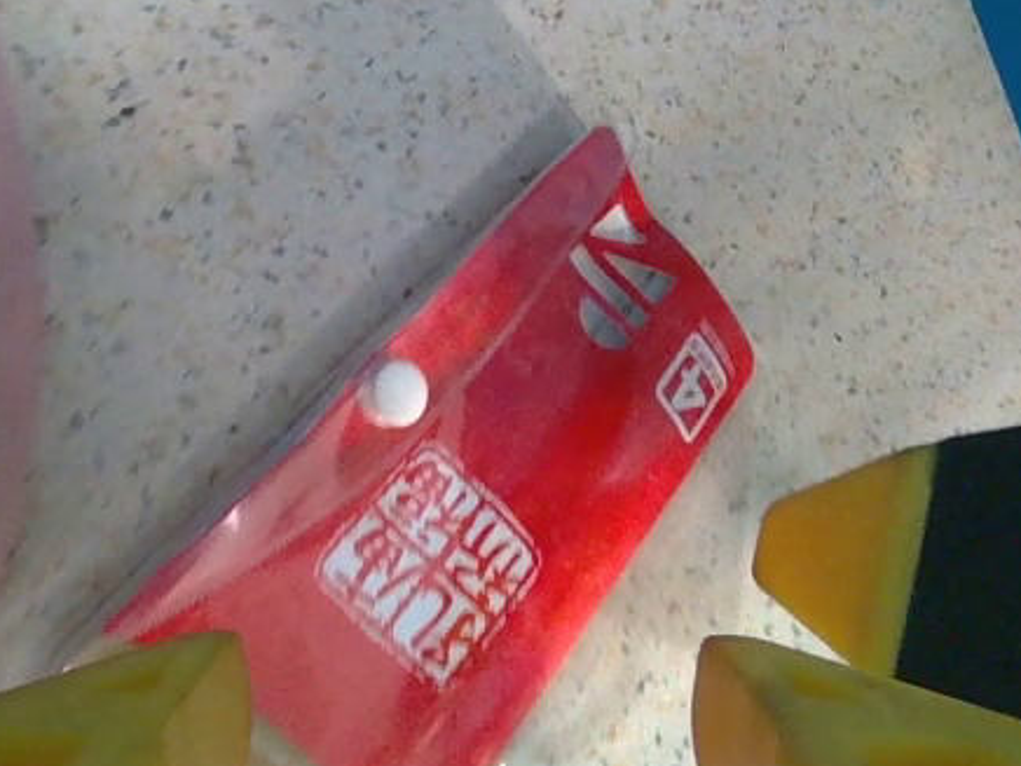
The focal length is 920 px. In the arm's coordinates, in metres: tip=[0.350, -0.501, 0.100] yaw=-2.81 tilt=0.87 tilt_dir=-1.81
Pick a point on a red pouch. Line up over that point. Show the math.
Red pouch: at (457, 539)
Where the gripper would land: (220, 632)
Offset right in the picture ≈ 0.043 m
Offset up in the picture ≈ 0.017 m
Picture right, in the arm's axes = (cos(yaw), sin(yaw)) = (cos(-2.81), sin(-2.81)) = (-0.946, -0.326)
Picture up, in the arm's axes = (-sin(yaw), cos(yaw)) = (0.326, -0.946)
Move = offset right * picture right + offset up * picture up = 0.043 * (-0.946, -0.326) + 0.017 * (0.326, -0.946) = (-0.035, -0.030) m
Target = tip + move = (0.350, -0.501) + (-0.035, -0.030) = (0.315, -0.531) m
Distance to move = sqrt((-0.035)^2 + (-0.030)^2) = 0.046 m
Lined up already (within 0.02 m)? 0.046 >= 0.02, so no
